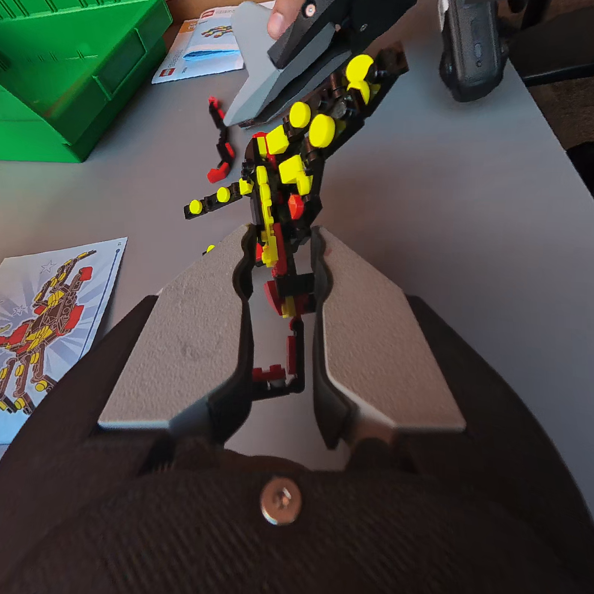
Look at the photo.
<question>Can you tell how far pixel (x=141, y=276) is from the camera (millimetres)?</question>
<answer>Roughly 224 mm.</answer>
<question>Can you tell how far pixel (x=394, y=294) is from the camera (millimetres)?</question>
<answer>Roughly 96 mm.</answer>
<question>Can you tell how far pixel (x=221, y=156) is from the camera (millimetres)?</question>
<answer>Roughly 255 mm.</answer>
